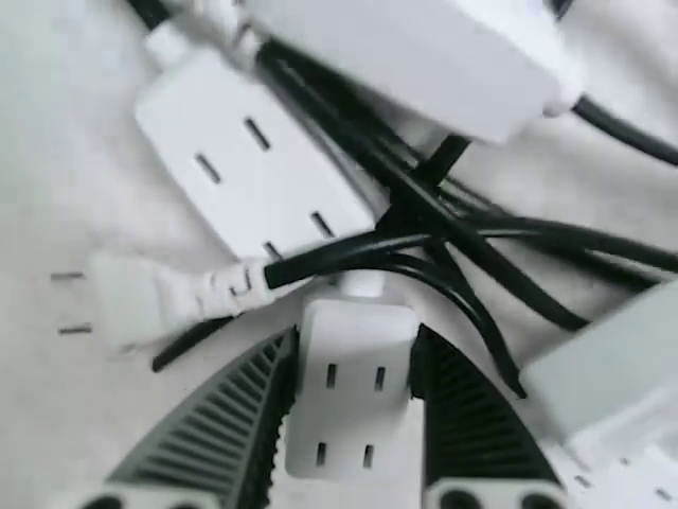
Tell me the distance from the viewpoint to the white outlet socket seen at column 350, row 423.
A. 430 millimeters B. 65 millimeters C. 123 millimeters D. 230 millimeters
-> C
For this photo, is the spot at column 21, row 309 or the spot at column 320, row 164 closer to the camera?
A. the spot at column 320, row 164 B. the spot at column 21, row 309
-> A
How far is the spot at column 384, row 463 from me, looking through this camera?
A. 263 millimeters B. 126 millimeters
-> B
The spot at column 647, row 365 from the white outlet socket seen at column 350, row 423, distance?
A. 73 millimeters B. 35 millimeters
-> A
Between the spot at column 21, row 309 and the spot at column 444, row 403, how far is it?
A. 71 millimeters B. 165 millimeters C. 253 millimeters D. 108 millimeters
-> D
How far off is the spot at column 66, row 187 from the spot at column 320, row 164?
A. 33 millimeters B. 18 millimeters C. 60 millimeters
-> C
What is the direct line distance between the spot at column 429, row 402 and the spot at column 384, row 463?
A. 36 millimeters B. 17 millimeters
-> A
